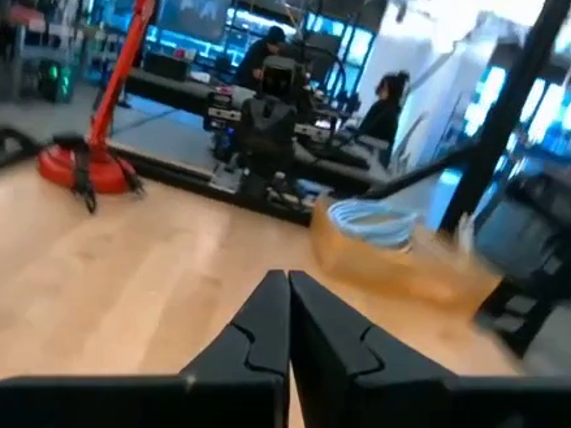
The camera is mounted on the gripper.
**Camera distance of point (435, 113)? Roughly is fine. Write numbers in words.**
four hundred fifty-five centimetres

**delta depth point (73, 74) vs point (297, 328)? Roughly is fine. Write numbers in words.**
four hundred twenty-seven centimetres

**What is the true 3D distance from point (435, 113) to point (297, 328)? Roughly is fine. Write numbers in words.**
four hundred eighty-four centimetres

**Point (559, 409) is how far from the camera? Roughly is fine. Write numbers in words.**
four centimetres

**At what distance from the camera does point (392, 268) appear? Roughly is fine. Write numbers in words.**
sixty-two centimetres

**Estimate the camera's range to point (513, 108). Roughly is fine. Write numbers in words.**
seventy-four centimetres

